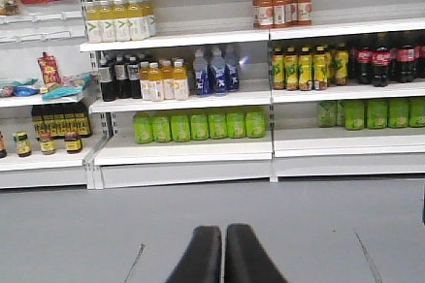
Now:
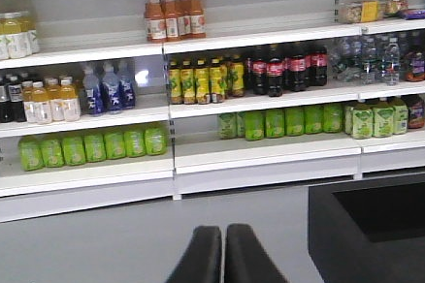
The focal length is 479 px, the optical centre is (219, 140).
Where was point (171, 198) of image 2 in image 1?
[268, 179]
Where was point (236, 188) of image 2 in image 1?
[332, 175]
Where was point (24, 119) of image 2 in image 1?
[140, 96]
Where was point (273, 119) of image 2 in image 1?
[375, 110]
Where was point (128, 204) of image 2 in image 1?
[227, 182]
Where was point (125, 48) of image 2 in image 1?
[233, 34]
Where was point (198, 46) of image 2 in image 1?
[304, 32]
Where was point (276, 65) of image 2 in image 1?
[382, 54]
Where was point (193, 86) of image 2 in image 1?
[296, 73]
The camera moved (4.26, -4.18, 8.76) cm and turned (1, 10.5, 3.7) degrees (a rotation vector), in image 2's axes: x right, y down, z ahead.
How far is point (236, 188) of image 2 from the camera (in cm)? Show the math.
In image 1: (332, 175)
Lens distortion: small
Without the rotation = (332, 175) rotated by (-1, -10.5, -3.7) degrees = (245, 178)
Shift in y = 178 - 188 = -10 px
Pixels from centre = 178 - 140 = 38 px
Depth = (focal length * move down - pixels from centre * move ahead) / shift = (479 * (-4.18) - 38 * 8.76) / (-10) = (-2002.22 - 332.88) / (-10) = -2335.1 / (-10) = 233.5 cm
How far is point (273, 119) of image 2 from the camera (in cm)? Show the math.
In image 1: (375, 110)
Lens distortion: small
Without the rotation = (375, 110) rotated by (-1, -10.5, -3.7) degrees = (280, 113)
Shift in x = 280 - 273 = 7 px, too small to triangulate
Depth by eye ≈ 225.1 cm
